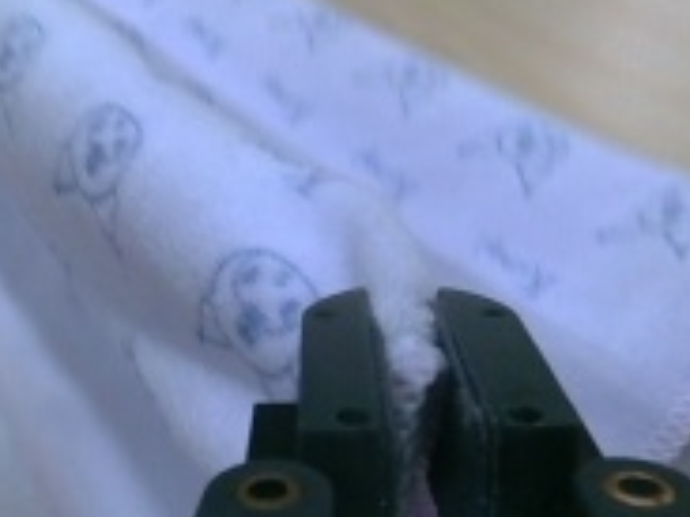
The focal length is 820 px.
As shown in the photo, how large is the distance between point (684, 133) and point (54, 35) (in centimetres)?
20.3

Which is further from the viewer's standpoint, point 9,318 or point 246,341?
point 9,318

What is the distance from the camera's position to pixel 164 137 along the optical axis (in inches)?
7.06

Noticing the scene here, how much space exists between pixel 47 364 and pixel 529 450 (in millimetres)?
190

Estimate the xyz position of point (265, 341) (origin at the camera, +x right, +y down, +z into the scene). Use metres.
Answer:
(-0.014, 0.014, 0.140)

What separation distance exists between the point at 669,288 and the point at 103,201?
133 millimetres

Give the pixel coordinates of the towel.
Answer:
(514,179)

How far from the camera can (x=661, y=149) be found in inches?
11.02

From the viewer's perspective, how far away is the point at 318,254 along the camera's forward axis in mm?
134

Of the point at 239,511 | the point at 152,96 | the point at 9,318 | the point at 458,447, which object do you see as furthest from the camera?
the point at 9,318

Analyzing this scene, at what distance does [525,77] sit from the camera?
318mm

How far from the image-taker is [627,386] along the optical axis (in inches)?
7.12

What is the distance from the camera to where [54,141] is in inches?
7.78

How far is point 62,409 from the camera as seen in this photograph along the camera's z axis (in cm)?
22.2

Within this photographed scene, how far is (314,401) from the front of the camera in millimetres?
79

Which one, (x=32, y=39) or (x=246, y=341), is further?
(x=32, y=39)

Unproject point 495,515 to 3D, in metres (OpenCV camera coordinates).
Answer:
(0.014, 0.024, 0.075)

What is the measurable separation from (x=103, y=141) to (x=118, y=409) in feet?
0.24
